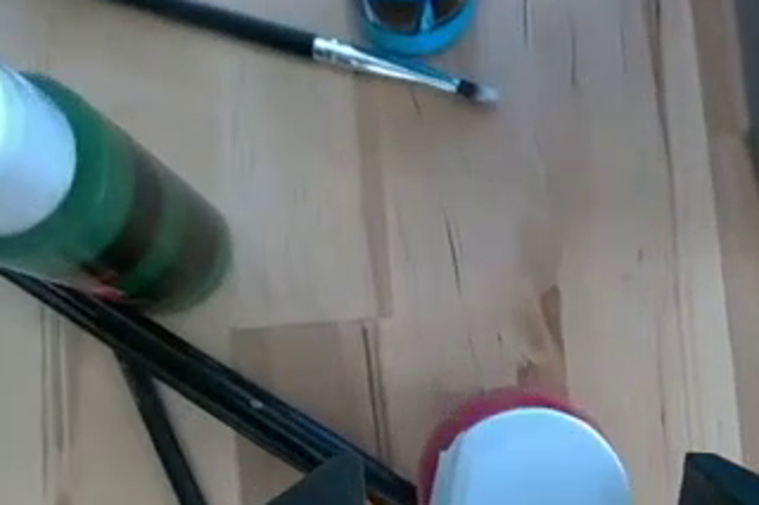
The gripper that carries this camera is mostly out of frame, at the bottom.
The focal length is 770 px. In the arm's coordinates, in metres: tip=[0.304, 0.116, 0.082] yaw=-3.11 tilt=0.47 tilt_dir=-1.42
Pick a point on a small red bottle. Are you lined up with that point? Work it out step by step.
Small red bottle: at (522, 499)
Where the gripper would land: (535, 477)
Error right in the image ~ -0.002 m
Error up in the image ~ -0.003 m
Image right, in the arm's axes = (cos(yaw), sin(yaw)) = (cos(-3.11), sin(-3.11)) = (-1.000, -0.032)
Image up, in the arm's axes = (-sin(yaw), cos(yaw)) = (0.032, -1.000)
Move = error right * image right + error up * image up = -0.002 * (-1.000, -0.032) + (-0.003) * (0.032, -1.000) = (0.002, 0.003) m
New position = tip + move = (0.304, 0.116) + (0.002, 0.003) = (0.306, 0.119) m
Length of the move = sqrt(0.002**2 + 0.003**2) = 0.004 m
Lined up (within 0.02 m)? 0.004 < 0.02, so yes
